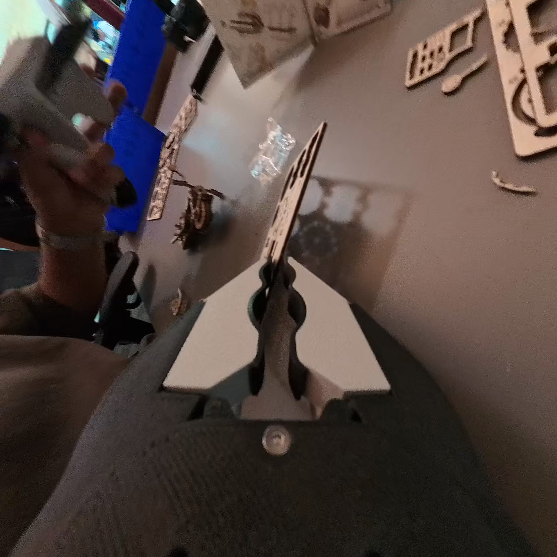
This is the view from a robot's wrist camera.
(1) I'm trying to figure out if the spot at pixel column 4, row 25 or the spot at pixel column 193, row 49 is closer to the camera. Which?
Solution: The nearer one is the spot at pixel column 193, row 49.
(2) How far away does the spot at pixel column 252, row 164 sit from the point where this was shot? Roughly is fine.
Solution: Roughly 11 in from the viewpoint.
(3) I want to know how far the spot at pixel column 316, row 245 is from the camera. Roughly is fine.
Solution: Roughly 7 in from the viewpoint.
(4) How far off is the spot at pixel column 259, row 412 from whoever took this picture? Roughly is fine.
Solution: Roughly 8 in from the viewpoint.
